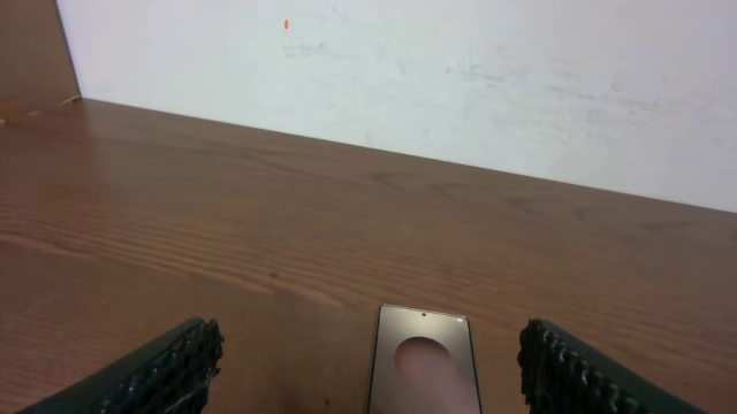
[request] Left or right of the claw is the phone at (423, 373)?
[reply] Right.
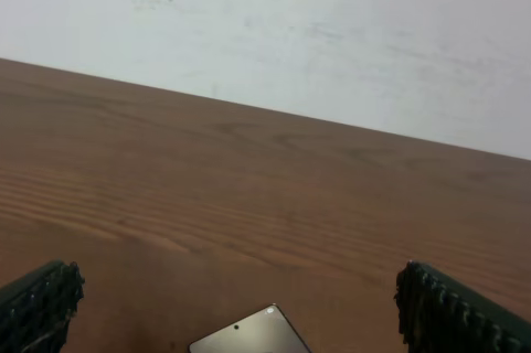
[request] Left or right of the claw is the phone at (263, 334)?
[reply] Right.
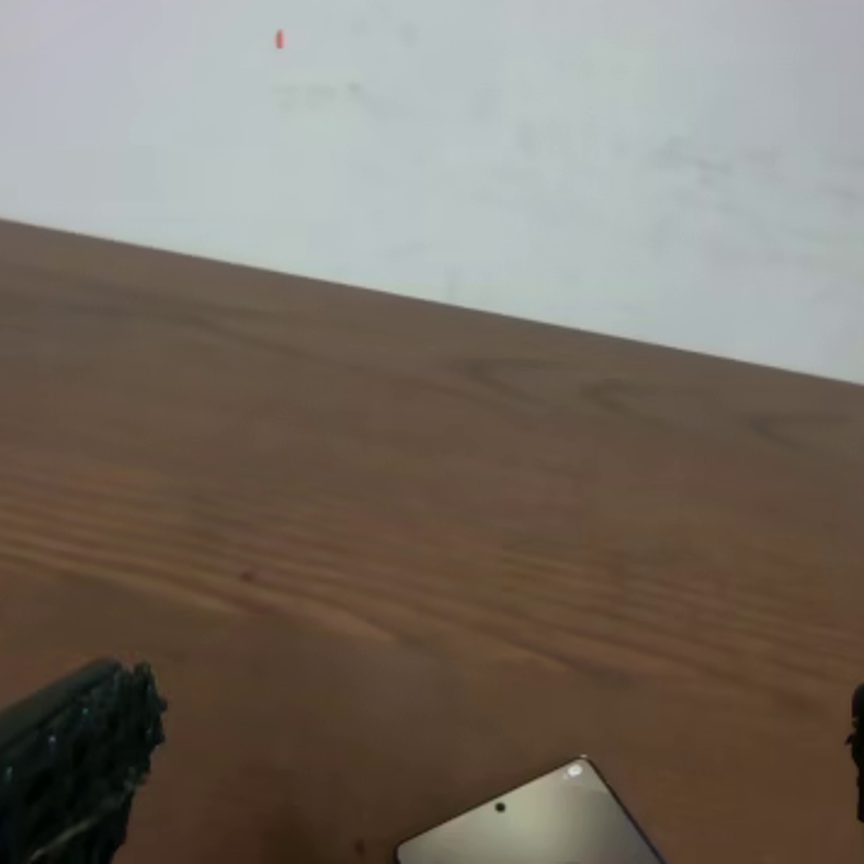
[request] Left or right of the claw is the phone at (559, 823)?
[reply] Right.
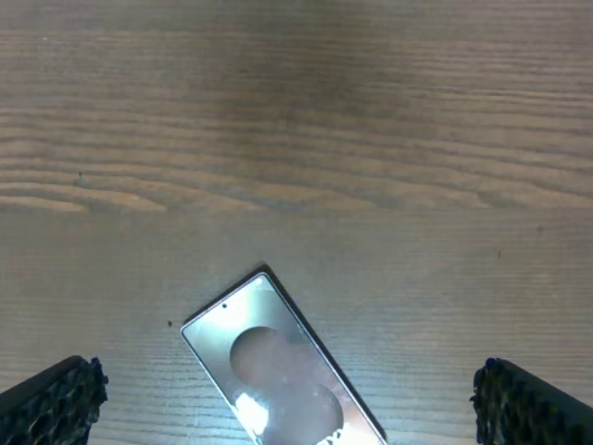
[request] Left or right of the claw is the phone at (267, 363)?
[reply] Left.
